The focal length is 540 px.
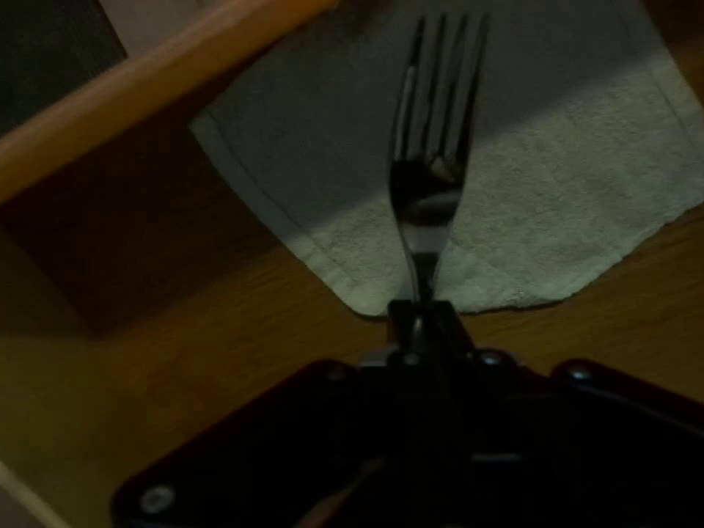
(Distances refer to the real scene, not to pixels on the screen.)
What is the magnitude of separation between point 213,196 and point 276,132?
57mm

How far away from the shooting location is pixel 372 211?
1.082ft

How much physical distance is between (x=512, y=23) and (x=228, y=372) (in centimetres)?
28.2

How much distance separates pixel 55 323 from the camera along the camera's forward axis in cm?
34.1

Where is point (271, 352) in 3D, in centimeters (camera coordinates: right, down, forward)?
(-5.6, 6.2, 37.3)

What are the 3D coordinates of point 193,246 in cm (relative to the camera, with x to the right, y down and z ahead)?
(-10.1, -1.1, 33.8)

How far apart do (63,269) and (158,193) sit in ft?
0.287

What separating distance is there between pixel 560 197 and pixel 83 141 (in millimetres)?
260

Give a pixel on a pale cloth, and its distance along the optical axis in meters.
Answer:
(550, 183), 0.324 meters

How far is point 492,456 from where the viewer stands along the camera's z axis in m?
0.103

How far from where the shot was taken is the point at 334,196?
326 mm

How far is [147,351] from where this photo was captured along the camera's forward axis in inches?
14.59

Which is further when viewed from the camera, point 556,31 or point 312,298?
point 312,298

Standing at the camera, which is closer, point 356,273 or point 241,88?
point 241,88

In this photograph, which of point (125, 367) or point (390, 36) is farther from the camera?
point (125, 367)

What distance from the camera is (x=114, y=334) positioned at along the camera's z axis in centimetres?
36.5

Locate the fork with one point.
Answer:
(428, 195)

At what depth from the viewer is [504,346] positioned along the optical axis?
14.87 inches

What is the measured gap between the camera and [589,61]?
297 mm
